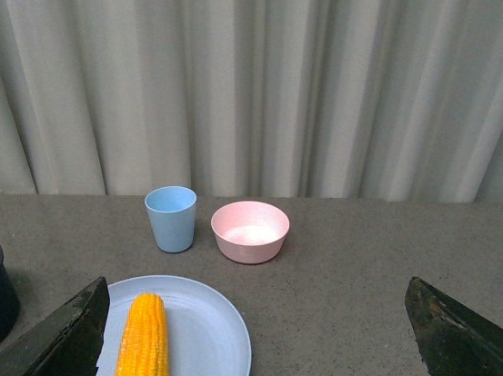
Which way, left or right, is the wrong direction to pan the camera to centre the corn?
Right
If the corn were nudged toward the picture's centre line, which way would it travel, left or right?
Right
